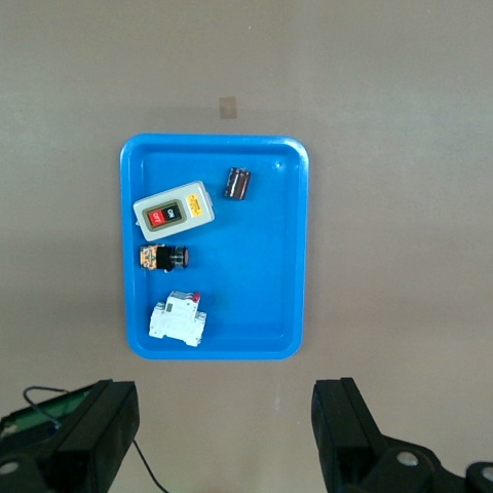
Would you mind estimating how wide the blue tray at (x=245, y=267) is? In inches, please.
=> 10.3 in
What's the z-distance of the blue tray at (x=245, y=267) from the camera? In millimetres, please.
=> 613 mm
